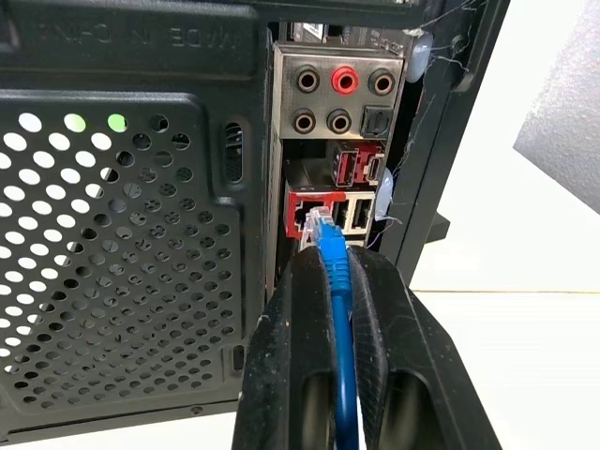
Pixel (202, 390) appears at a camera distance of 18.7 centimetres.
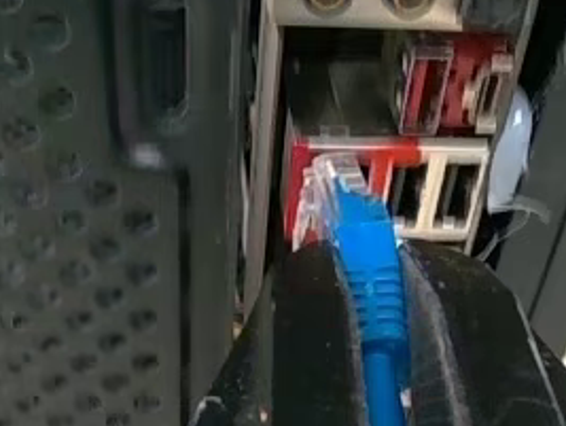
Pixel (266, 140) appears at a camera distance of 13.7 centimetres.
